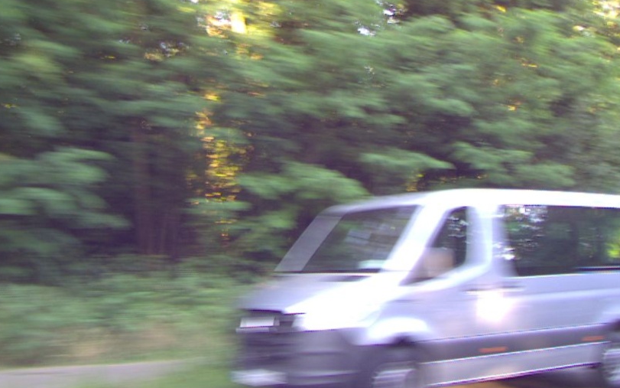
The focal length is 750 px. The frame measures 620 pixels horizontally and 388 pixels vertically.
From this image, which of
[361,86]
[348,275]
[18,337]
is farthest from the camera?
[361,86]

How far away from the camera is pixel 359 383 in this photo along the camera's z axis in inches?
280

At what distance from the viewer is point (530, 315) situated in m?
8.65

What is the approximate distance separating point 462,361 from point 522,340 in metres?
0.97

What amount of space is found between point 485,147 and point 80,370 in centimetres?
1063

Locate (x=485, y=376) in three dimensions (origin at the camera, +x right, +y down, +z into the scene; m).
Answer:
(2.22, 2.27, 9.92)

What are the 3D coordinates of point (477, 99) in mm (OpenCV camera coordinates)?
(4018, -2204, 19299)

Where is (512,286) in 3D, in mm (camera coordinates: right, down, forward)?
(2177, 984, 8517)

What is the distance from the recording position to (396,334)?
7668mm

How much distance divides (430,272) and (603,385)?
3188mm

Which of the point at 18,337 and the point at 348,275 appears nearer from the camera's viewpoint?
the point at 348,275

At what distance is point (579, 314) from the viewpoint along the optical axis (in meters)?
9.29

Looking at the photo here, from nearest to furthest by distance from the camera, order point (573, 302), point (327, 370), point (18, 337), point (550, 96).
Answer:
point (327, 370)
point (573, 302)
point (18, 337)
point (550, 96)

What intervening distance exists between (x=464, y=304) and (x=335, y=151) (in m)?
9.56

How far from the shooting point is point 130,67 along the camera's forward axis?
15.6m

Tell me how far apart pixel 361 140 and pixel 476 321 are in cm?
1042

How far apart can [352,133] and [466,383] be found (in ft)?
34.4

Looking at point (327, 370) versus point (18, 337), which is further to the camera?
point (18, 337)

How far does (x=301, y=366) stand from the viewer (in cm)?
712

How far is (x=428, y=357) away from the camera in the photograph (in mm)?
7656

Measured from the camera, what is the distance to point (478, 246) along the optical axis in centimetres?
826

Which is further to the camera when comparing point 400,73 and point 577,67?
point 577,67

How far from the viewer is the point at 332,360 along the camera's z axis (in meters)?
7.03
